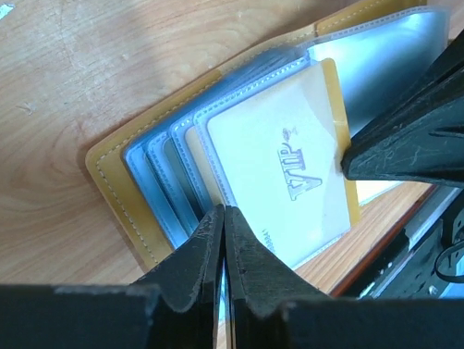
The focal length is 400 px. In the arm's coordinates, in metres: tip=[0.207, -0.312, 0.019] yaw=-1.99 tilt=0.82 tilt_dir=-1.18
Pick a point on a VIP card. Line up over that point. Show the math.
VIP card: at (288, 164)
Where the gripper would land: (199, 201)
Offset right in the picture ~ 0.028 m
Offset up in the picture ~ 0.016 m
Picture right, in the arm's axes = (cos(yaw), sin(yaw)) = (cos(-1.99), sin(-1.99)) = (-0.407, -0.913)
Picture up, in the arm's axes = (-sin(yaw), cos(yaw)) = (0.913, -0.407)
Move = offset right * picture right + offset up * picture up = 0.028 * (-0.407, -0.913) + 0.016 * (0.913, -0.407) = (0.003, -0.032) m
Target = tip + move = (0.207, -0.312) + (0.003, -0.032) = (0.210, -0.344) m
Distance to move = sqrt(0.003**2 + (-0.032)**2) = 0.032 m
Lined up to begin with (within 0.02 m)? 0.032 >= 0.02, so no
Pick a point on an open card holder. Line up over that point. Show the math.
Open card holder: at (113, 173)
Where the gripper would land: (199, 201)
Offset right in the picture ~ -0.036 m
Offset up in the picture ~ 0.020 m
Picture right, in the arm's axes = (cos(yaw), sin(yaw)) = (cos(-1.99), sin(-1.99)) = (-0.407, -0.913)
Picture up, in the arm's axes = (-sin(yaw), cos(yaw)) = (0.913, -0.407)
Move = offset right * picture right + offset up * picture up = -0.036 * (-0.407, -0.913) + 0.020 * (0.913, -0.407) = (0.033, 0.025) m
Target = tip + move = (0.207, -0.312) + (0.033, 0.025) = (0.240, -0.287) m
Distance to move = sqrt(0.033**2 + 0.025**2) = 0.041 m
Lined up to begin with (within 0.02 m)? 0.041 >= 0.02, so no
